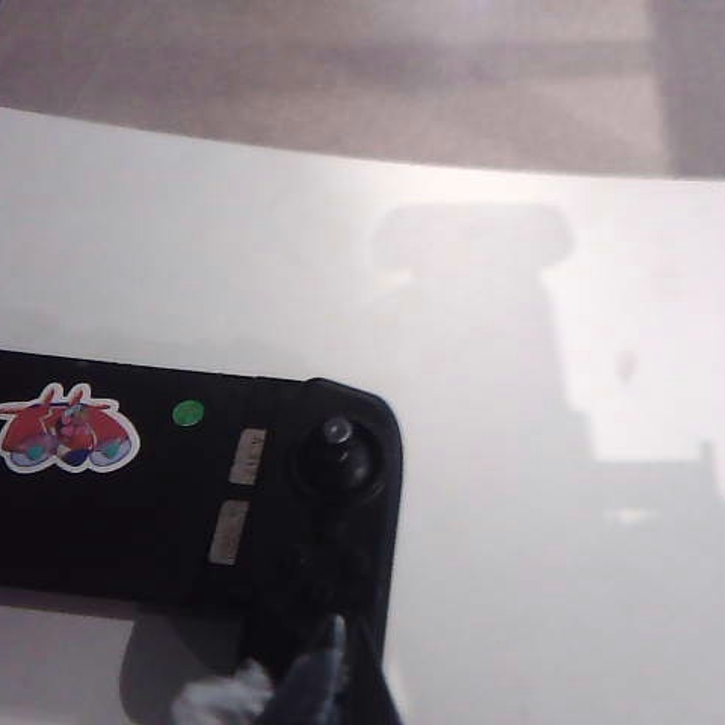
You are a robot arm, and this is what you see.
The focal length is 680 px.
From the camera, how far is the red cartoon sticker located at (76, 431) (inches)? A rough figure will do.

The depth is 9 inches.

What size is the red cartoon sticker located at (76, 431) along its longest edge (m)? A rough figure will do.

Probably 0.04 meters.

